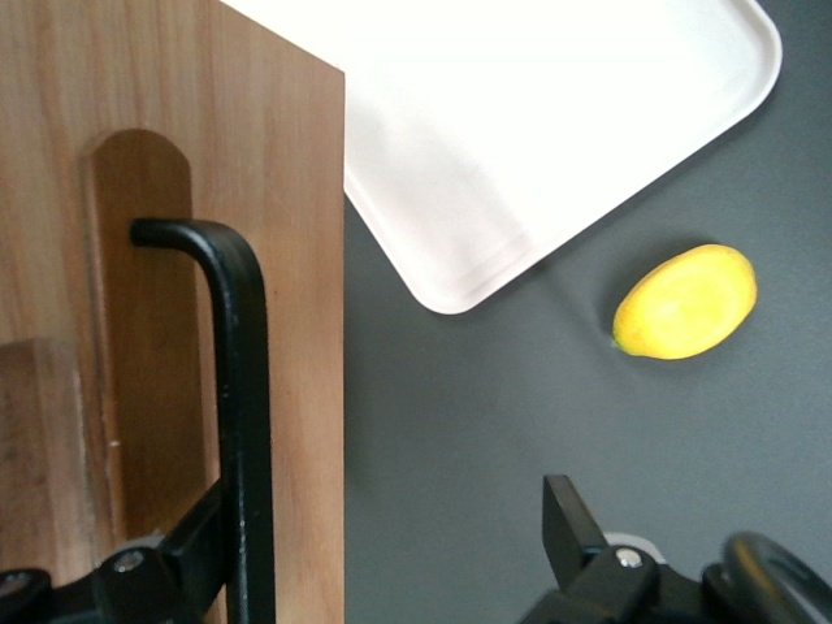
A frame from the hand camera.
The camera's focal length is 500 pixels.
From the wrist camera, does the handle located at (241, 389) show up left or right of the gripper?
Left.

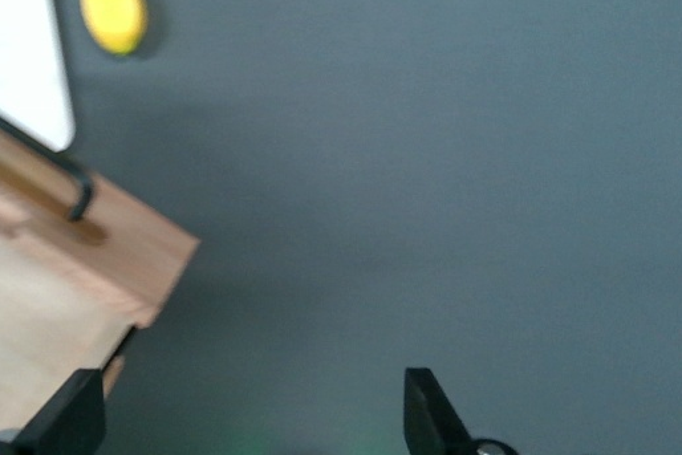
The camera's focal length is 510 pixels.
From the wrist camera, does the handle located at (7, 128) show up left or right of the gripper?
Left.

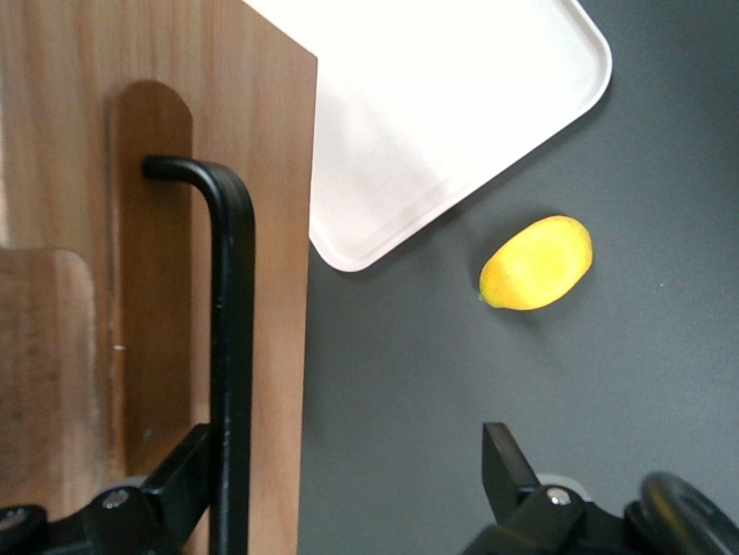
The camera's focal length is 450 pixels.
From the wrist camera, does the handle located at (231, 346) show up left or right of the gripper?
Left.

